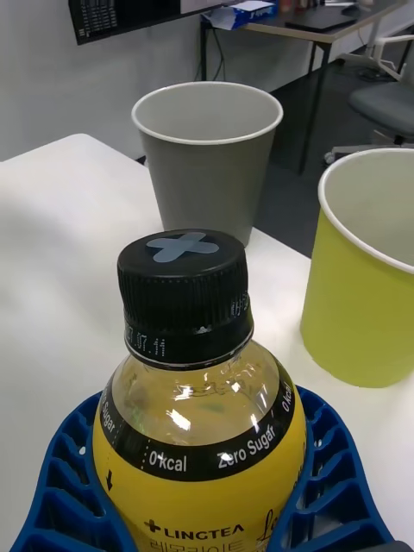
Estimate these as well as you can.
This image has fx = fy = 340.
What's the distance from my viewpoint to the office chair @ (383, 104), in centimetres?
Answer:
173 centimetres
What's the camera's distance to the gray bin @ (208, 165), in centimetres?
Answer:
43 centimetres
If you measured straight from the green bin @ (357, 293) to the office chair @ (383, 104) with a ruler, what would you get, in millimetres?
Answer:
1855 millimetres
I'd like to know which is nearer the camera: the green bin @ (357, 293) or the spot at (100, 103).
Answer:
the green bin @ (357, 293)
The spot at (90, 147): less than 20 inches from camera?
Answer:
no
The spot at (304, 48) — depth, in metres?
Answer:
2.99 metres
